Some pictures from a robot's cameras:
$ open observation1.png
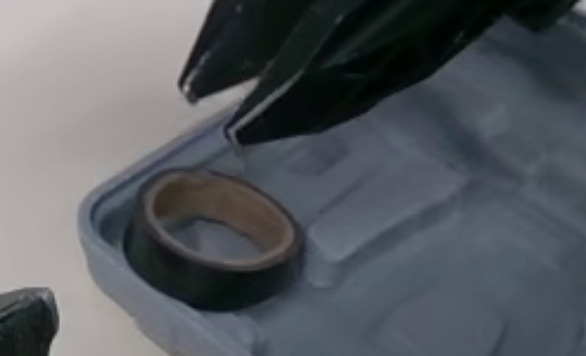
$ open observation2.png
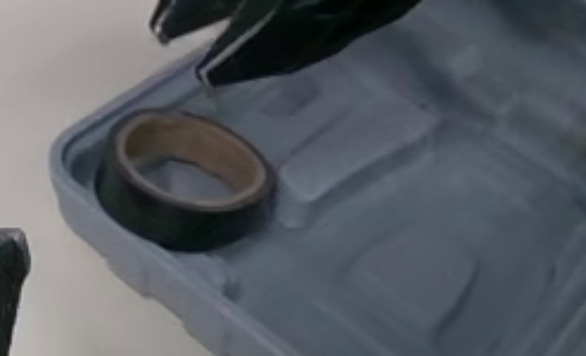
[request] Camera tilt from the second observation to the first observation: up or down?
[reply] up
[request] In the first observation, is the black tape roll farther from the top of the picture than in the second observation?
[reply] yes
